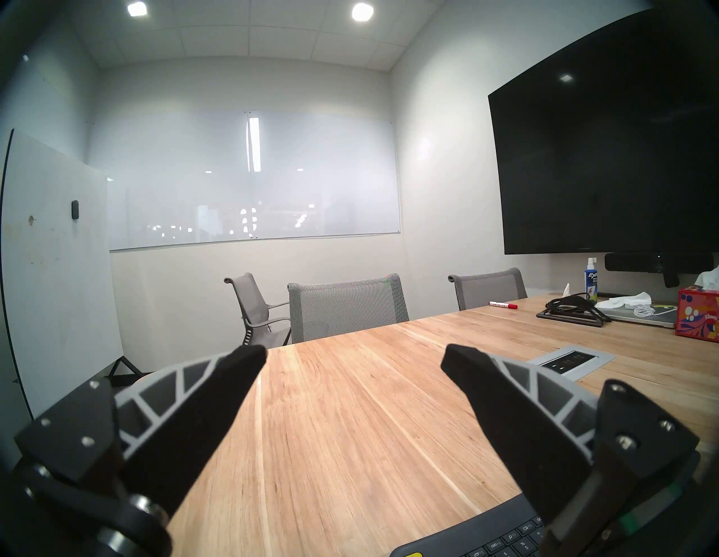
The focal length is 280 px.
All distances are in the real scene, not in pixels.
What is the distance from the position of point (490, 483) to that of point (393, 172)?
116.70 inches

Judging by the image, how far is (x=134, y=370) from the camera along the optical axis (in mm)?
1928

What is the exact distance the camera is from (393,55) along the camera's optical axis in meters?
2.533

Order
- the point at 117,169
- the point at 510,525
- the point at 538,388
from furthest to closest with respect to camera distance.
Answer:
the point at 117,169, the point at 510,525, the point at 538,388

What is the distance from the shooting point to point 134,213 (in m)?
2.141

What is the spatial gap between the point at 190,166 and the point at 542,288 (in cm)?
287.9

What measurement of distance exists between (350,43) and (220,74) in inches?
50.14

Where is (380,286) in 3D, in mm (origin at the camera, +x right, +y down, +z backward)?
(92, 40, -1095)

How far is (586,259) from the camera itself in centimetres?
120.3

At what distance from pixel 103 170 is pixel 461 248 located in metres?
3.182

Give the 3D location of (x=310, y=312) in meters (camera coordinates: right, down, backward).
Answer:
(-0.173, 0.131, -0.991)

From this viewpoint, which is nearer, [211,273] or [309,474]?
[309,474]

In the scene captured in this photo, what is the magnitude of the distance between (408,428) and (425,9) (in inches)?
115.65

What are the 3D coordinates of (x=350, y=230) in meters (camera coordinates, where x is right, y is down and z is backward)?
(-0.075, -0.472, -2.766)

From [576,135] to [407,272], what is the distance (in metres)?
2.020

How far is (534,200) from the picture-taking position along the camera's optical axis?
1312 mm

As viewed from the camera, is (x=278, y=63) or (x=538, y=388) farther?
(x=278, y=63)

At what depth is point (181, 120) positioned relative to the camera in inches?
87.46

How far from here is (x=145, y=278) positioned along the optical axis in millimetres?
2195

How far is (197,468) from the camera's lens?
0.224 feet

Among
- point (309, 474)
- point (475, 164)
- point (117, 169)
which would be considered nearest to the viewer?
point (309, 474)

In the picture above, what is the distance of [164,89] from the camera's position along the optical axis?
2.142 m

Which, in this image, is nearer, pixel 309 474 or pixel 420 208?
pixel 309 474
